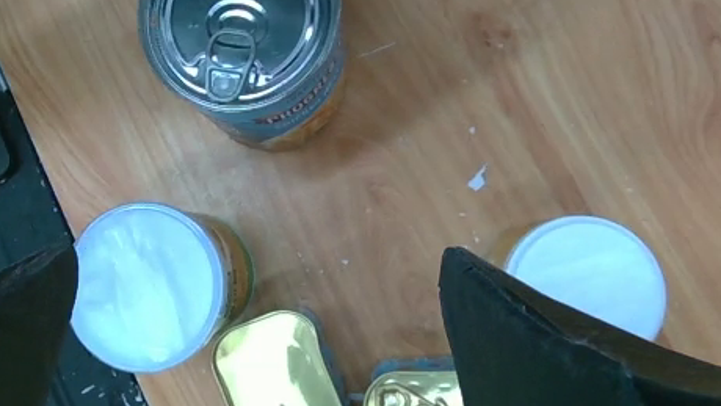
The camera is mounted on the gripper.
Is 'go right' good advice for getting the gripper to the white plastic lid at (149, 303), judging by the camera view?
no

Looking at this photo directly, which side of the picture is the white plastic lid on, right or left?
left

